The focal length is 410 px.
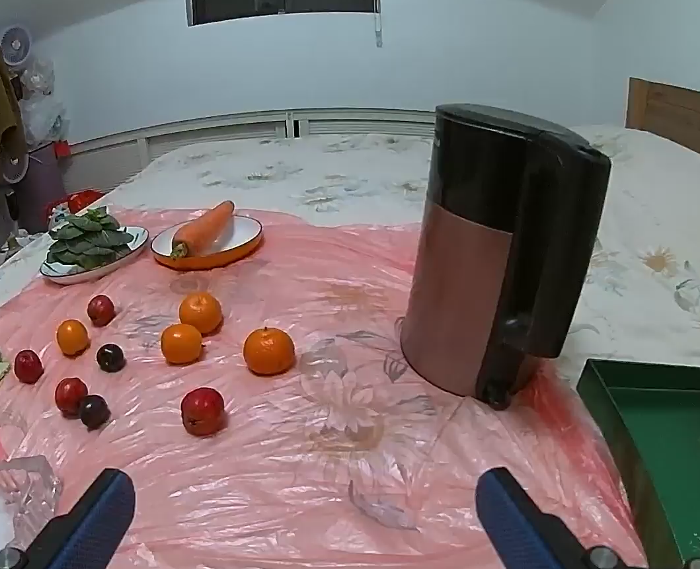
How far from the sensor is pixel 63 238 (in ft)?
1.59

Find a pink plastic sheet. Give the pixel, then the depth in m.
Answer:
(317, 537), 0.199 m

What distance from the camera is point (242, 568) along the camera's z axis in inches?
6.92

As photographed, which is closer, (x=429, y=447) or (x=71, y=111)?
(x=429, y=447)

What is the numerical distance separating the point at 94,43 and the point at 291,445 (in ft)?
7.75

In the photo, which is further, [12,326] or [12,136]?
[12,136]

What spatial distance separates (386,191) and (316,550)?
2.447ft

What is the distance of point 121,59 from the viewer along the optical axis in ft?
5.48

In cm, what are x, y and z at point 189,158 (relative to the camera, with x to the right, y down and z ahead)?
(-50.5, -42.8, 121.2)

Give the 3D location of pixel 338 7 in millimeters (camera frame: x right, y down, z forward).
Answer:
(-10, -1380, 1673)

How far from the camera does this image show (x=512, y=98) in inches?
72.11

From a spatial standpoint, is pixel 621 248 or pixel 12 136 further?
pixel 12 136

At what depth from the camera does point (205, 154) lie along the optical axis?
1.23 m

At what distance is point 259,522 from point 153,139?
2.19 metres

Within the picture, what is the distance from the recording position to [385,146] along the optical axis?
1307 mm

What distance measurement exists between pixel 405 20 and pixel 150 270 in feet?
5.95

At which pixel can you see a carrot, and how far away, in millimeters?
(205, 230), 560 millimeters

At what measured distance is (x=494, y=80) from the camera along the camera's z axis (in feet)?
5.89

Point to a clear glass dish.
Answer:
[39, 478]

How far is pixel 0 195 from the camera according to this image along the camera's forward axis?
1.43 meters
